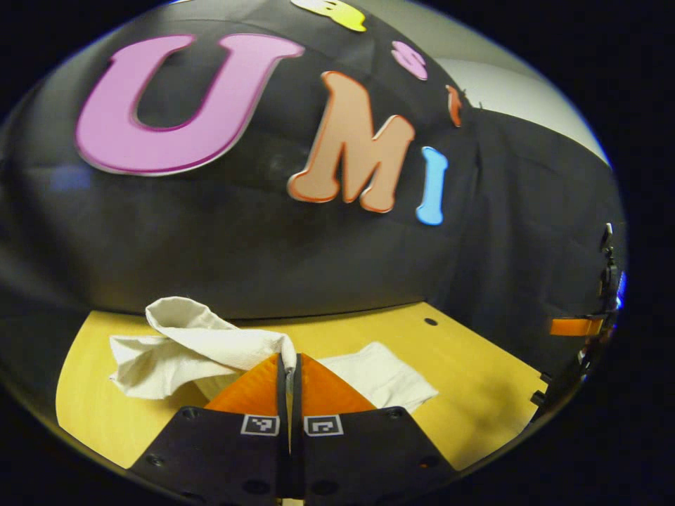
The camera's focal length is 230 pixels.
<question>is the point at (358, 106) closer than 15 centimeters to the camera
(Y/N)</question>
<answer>N</answer>
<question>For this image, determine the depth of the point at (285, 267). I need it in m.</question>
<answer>0.420 meters</answer>
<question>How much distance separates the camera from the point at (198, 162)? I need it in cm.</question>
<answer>24.2 centimeters</answer>
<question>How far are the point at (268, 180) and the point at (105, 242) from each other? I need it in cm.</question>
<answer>29.5 centimeters</answer>
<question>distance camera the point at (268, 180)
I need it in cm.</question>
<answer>32.9 centimeters</answer>
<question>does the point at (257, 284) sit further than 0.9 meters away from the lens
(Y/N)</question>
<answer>N</answer>
